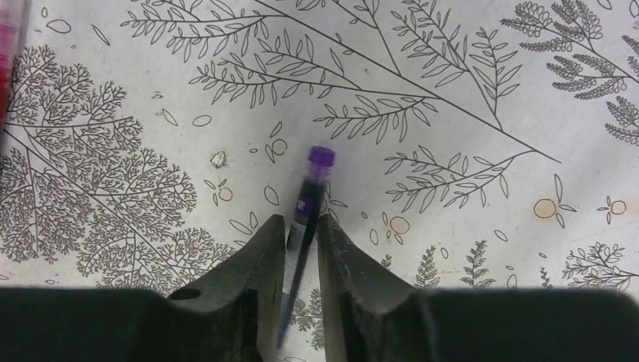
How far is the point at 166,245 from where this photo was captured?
15.6 cm

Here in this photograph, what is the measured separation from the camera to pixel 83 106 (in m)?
0.14

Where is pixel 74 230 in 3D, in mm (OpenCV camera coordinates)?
(-102, 21, 154)

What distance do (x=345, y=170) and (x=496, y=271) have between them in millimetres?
76

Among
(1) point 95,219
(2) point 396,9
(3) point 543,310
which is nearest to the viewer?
(3) point 543,310

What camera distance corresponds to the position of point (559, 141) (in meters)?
0.14

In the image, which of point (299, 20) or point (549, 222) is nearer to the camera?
point (299, 20)

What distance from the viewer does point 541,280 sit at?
0.528 ft

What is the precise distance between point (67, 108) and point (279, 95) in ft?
0.27

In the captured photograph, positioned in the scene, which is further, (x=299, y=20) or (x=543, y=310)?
(x=299, y=20)

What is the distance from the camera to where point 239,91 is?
0.454ft

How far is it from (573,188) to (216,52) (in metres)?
0.14

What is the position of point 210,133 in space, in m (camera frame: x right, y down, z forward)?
(-0.041, -0.018, 0.143)

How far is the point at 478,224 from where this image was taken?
6.05 inches

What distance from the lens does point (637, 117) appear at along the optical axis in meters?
0.14

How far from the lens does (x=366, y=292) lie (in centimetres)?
7.6

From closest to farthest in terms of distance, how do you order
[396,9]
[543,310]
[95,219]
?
[543,310], [396,9], [95,219]

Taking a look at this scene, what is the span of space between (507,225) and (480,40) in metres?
0.07

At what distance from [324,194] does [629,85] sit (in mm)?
115

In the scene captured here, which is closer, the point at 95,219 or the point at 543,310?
the point at 543,310

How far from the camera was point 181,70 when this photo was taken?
0.446 ft

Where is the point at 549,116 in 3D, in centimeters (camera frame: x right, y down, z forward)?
(8.3, -2.4, 14.2)

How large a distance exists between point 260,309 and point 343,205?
0.253 feet
